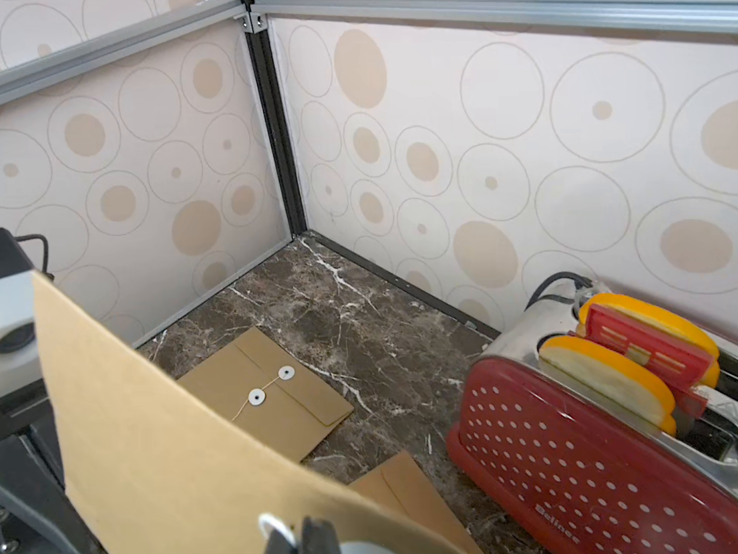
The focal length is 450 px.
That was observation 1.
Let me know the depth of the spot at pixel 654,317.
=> 401 millimeters
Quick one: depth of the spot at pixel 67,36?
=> 571 millimeters
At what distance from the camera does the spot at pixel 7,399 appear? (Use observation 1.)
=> 190 millimeters
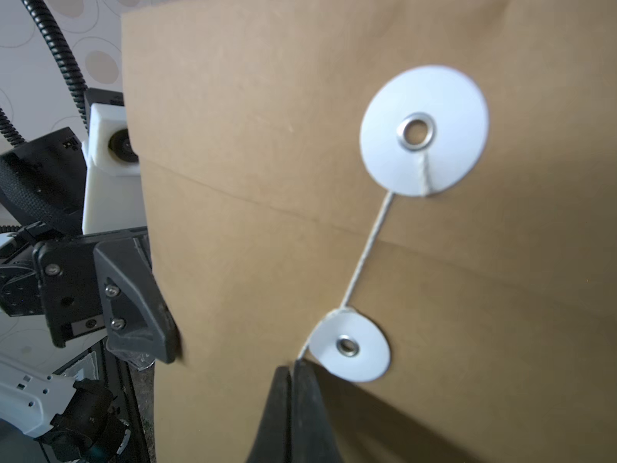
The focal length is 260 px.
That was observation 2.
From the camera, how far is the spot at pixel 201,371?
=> 119 millimeters
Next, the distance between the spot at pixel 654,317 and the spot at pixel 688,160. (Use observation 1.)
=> 164 millimeters
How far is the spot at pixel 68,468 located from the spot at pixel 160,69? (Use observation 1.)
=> 683 millimeters
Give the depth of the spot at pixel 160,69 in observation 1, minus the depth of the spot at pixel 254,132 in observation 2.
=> 608 millimeters
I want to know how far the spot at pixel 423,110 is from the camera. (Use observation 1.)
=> 647 millimeters
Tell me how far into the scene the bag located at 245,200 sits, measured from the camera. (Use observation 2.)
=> 77 millimeters
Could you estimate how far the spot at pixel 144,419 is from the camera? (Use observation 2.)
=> 489 millimeters
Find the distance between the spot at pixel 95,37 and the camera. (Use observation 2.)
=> 512 millimeters
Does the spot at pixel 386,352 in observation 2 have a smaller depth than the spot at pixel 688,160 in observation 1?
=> yes
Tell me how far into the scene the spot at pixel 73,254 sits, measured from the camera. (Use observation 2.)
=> 142 millimeters
